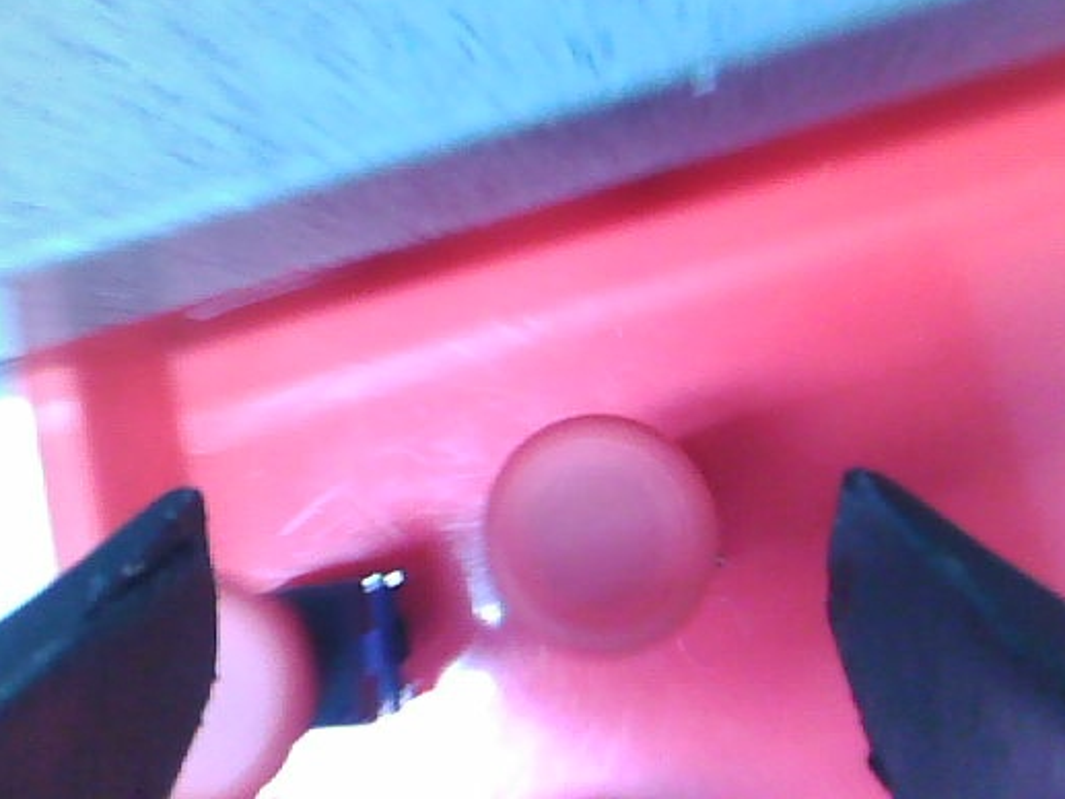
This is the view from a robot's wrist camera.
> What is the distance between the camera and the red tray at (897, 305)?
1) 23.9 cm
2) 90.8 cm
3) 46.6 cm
1
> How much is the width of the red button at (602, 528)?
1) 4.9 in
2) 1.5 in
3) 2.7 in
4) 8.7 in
2
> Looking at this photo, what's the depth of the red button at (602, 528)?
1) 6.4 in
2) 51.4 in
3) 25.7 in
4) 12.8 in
1
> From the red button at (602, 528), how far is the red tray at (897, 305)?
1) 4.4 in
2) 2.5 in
1
